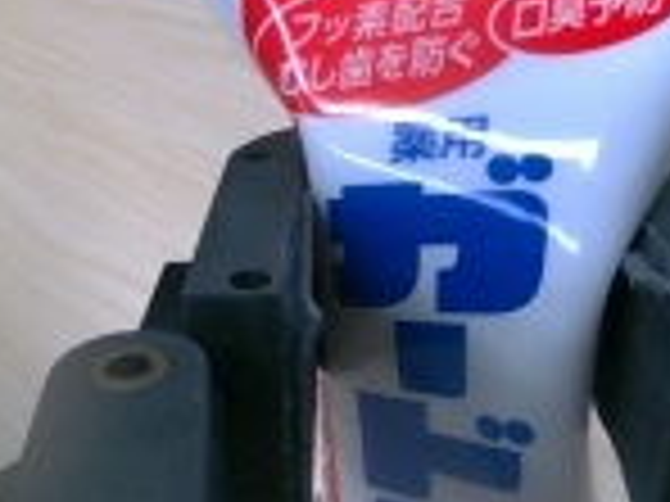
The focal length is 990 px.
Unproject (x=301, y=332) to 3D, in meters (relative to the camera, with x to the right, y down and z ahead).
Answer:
(-0.003, 0.006, 0.079)

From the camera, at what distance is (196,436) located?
0.06 meters

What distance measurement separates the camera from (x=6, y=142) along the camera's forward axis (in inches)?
16.15

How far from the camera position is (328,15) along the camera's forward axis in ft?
0.27

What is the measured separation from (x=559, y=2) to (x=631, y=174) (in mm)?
16

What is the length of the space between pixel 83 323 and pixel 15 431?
0.140 ft

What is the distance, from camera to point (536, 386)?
0.290 ft

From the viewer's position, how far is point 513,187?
0.270ft

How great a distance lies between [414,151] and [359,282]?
14 millimetres

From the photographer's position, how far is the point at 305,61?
83 mm

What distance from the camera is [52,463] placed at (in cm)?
6.2

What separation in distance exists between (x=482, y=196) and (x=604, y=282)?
13 mm

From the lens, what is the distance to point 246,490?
0.263 ft

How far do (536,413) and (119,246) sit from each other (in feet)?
0.93

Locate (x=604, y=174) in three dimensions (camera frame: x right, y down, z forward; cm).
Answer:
(2.2, -0.6, 8.1)

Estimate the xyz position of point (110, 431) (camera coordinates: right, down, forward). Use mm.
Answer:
(-14, 11, 65)

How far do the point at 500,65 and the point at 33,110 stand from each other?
0.38 metres

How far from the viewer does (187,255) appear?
0.35 meters
